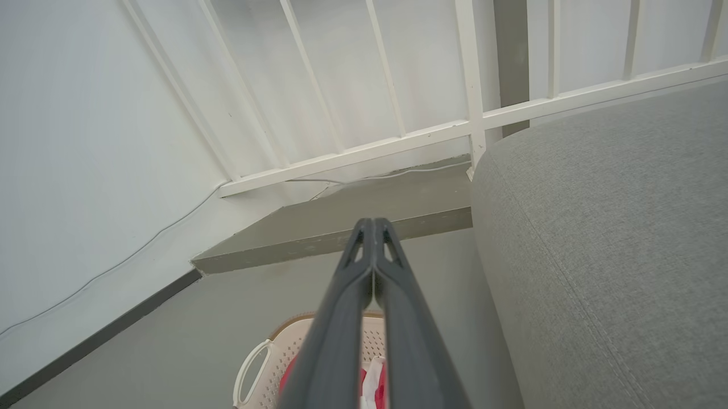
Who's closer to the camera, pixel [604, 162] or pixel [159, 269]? pixel [604, 162]
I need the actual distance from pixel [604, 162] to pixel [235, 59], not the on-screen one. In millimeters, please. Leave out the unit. 818
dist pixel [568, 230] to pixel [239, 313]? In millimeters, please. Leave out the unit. 814
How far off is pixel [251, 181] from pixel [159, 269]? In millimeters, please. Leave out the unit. 428
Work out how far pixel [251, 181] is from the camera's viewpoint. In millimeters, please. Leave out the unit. 933
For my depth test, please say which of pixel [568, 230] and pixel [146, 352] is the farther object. pixel [146, 352]
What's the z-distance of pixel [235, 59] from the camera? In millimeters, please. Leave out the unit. 731
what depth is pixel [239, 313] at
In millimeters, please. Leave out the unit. 785
